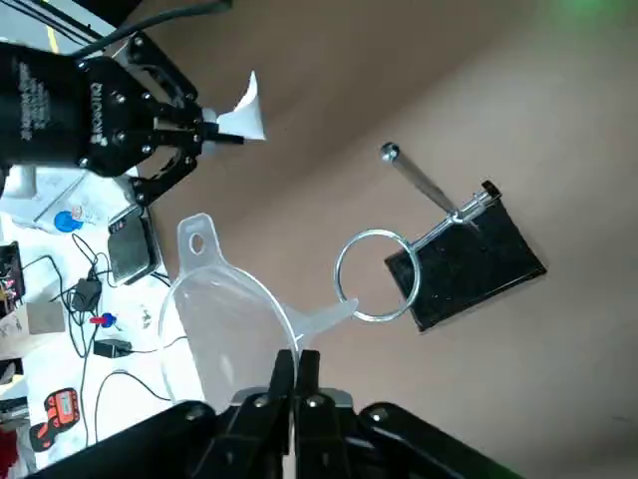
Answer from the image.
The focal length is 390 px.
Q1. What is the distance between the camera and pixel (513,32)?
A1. 613 millimeters.

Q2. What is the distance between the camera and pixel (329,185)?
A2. 743 millimeters.

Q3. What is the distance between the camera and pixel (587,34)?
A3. 564 millimeters.

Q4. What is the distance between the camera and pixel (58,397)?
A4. 1037 millimeters.

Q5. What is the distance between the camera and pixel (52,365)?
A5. 1113 millimeters.

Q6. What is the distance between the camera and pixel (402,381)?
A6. 642 millimeters.

